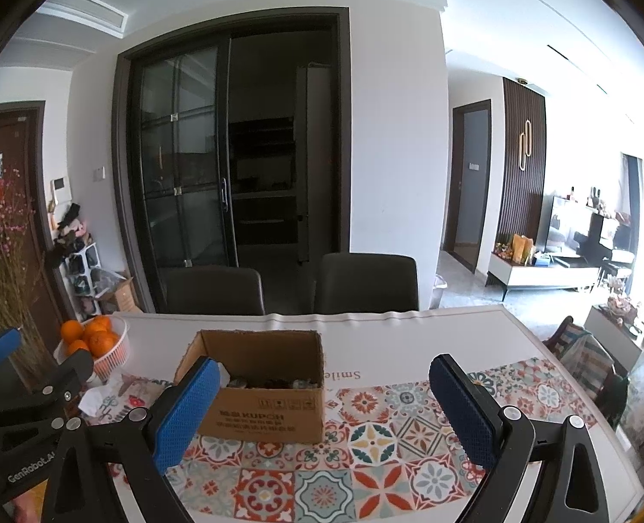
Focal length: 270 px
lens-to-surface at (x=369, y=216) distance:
151 centimeters
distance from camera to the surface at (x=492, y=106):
205 centimeters
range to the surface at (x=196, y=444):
36 centimeters
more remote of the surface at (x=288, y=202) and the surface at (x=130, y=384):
The surface at (x=288, y=202)
